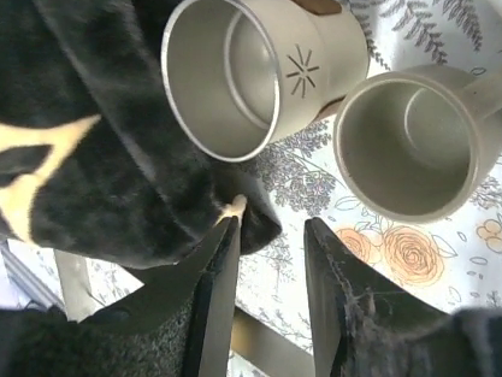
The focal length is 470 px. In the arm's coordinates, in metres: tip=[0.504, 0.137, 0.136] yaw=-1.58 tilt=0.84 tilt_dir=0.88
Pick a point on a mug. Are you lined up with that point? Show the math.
Mug: pixel (420, 133)
Spot straight below the gripper: (432, 132)
Error right in the picture: about -0.006 m
Error up in the picture: about -0.002 m
Picture right, in the arm's axes = (cos(yaw), sin(yaw)) = (cos(-1.58), sin(-1.58)) = (-0.009, -1.000)
Picture up, in the arm's axes = (-sin(yaw), cos(yaw)) = (1.000, -0.009)
Move = error right * picture right + error up * picture up = -0.006 * (-0.009, -1.000) + (-0.002) * (1.000, -0.009) = (-0.002, 0.006) m
New position = tip + move = (0.504, 0.137) + (-0.002, 0.006) = (0.502, 0.143) m
Distance to move = sqrt((-0.002)^2 + 0.006^2) = 0.006 m
Lined up (within 0.02 m)? 0.006 < 0.02, so yes
